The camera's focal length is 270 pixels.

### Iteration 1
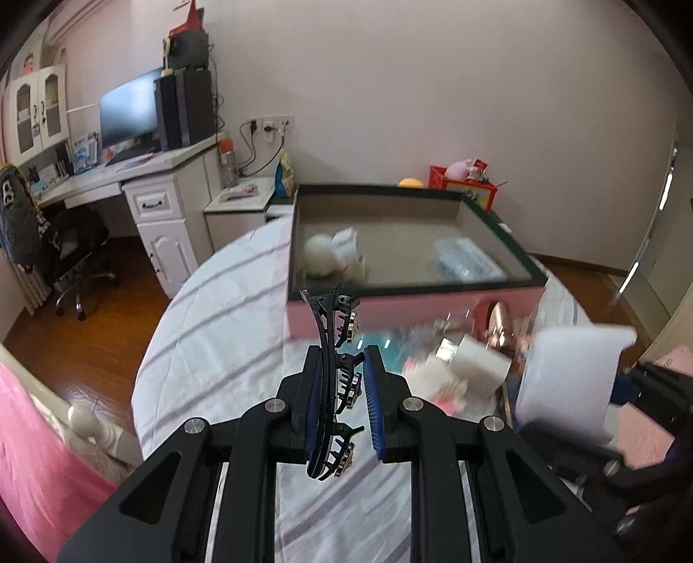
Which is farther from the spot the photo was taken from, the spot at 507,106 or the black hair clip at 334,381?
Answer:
the spot at 507,106
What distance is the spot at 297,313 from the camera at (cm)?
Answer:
21.8 cm

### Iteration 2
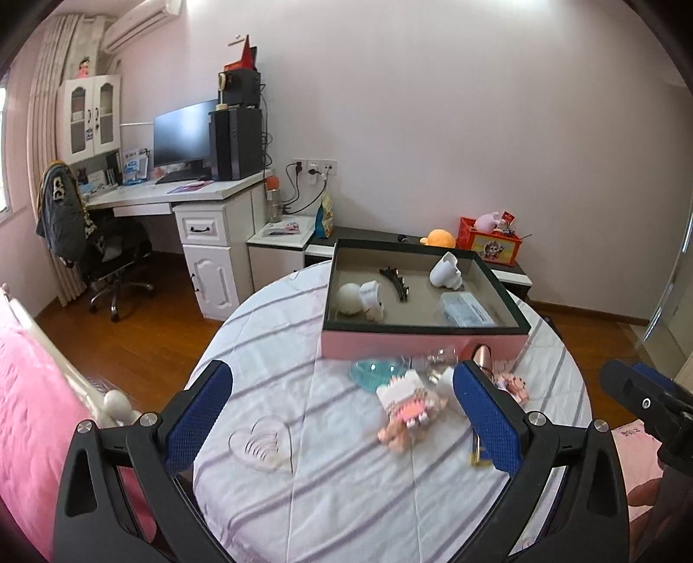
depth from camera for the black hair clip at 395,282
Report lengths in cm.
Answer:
45.1 cm
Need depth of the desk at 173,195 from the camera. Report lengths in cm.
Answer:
100.8 cm

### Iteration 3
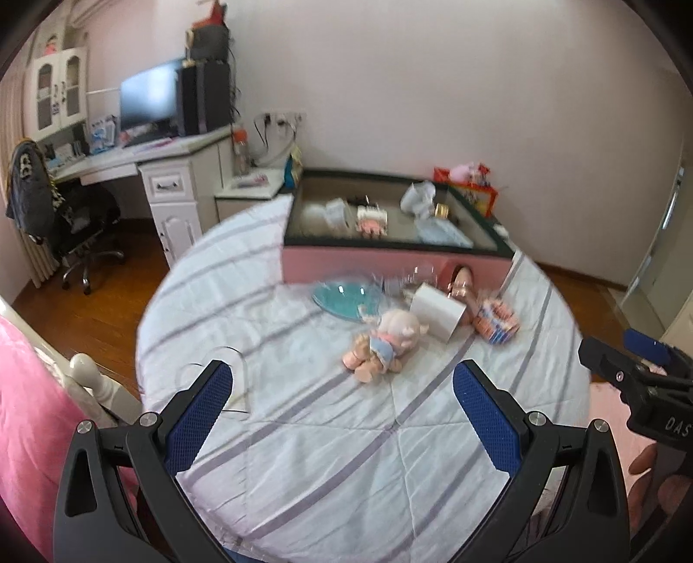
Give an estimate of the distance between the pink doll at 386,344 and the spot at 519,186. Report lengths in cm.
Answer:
168.4 cm
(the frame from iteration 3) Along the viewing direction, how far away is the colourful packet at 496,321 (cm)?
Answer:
23.8 cm
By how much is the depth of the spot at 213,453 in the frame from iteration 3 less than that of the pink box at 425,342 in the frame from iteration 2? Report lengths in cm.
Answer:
15.2 cm
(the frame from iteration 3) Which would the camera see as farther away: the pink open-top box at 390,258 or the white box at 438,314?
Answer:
the pink open-top box
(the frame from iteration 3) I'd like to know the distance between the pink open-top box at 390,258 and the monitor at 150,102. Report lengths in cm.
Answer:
164.5 cm
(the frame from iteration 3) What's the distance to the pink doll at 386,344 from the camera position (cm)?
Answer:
21.0 cm
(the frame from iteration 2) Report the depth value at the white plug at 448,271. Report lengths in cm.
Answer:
43.1 cm
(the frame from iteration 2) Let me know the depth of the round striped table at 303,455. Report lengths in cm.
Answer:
21.1 cm
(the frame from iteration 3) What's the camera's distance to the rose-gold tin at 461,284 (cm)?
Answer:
25.5 cm
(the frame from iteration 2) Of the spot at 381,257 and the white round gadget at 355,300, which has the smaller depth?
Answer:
the white round gadget at 355,300
